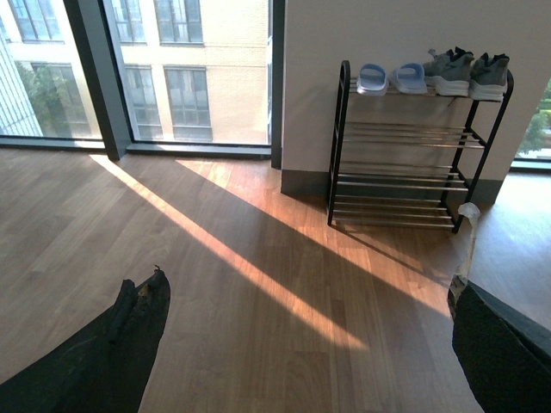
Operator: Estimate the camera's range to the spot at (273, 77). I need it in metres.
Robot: 1.504m
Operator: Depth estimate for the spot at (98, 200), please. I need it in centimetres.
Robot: 143.4cm
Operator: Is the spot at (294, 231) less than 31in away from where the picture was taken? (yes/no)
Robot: no
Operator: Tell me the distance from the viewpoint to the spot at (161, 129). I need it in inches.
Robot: 73.1in
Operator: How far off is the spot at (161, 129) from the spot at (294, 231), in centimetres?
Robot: 104.5cm
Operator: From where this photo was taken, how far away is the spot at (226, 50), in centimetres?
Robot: 160.7cm
